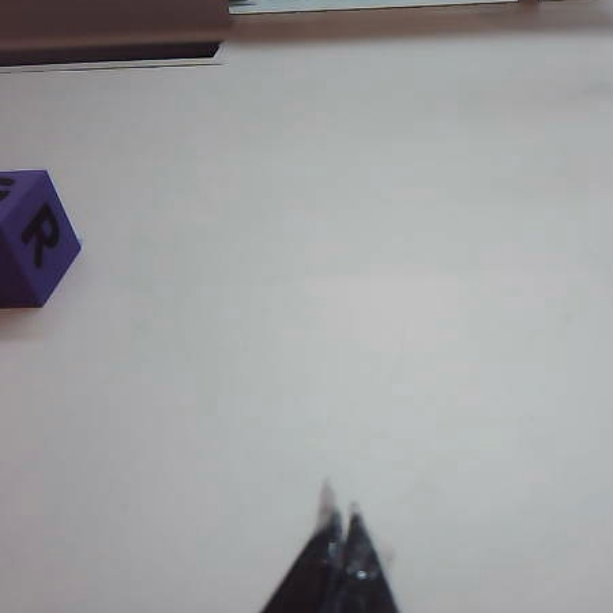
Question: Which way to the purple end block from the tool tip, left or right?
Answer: left

